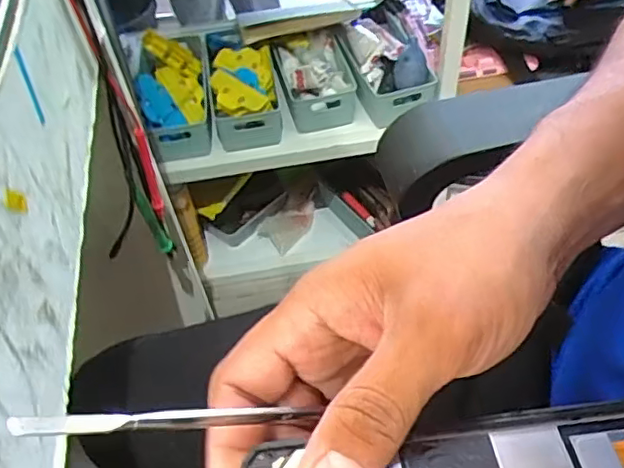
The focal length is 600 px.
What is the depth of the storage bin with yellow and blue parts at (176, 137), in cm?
90.4
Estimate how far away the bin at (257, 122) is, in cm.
93.4
